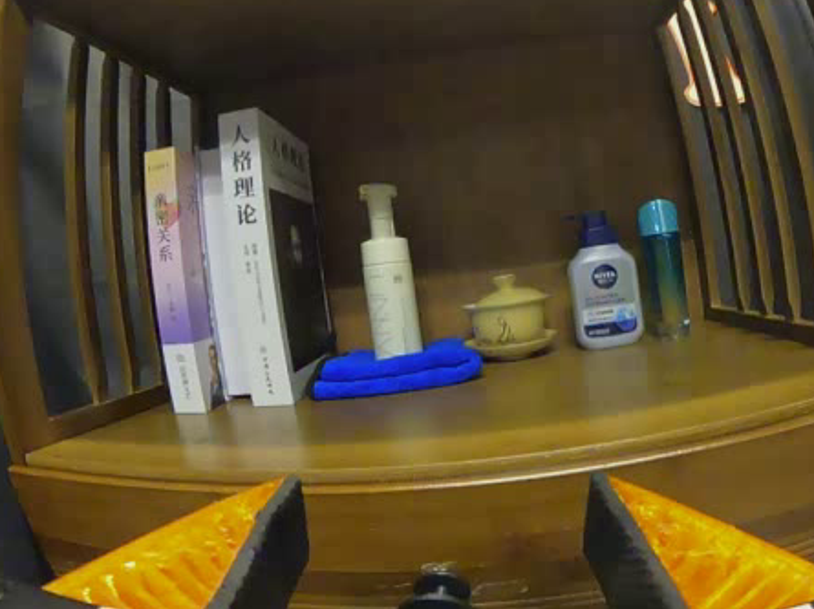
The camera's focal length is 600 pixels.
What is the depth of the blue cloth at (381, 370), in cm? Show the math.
Actual size ≈ 12.6 cm
Opposite edges: (317, 379), (480, 358)
Size in pixels = √((480 − 317)² + (379 − 358)²) = 164 px
Distance from the camera = focal length × actual size / size in pixels = 600 × 12.6 / 164 = 46.1 cm
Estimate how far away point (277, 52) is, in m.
0.54
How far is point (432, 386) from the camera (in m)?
0.43
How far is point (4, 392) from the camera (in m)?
0.28
